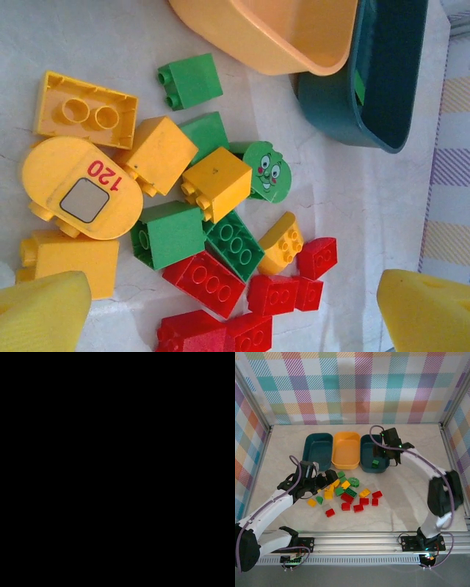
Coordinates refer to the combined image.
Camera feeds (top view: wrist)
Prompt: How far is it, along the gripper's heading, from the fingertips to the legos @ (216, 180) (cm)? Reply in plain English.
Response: The remaining forward travel before the fingers are even with the legos @ (216, 180) is 10.7 centimeters.

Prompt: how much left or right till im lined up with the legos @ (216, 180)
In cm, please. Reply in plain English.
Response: The side-to-side move that centers the gripper on the legos @ (216, 180) is 1.0 centimeters left.

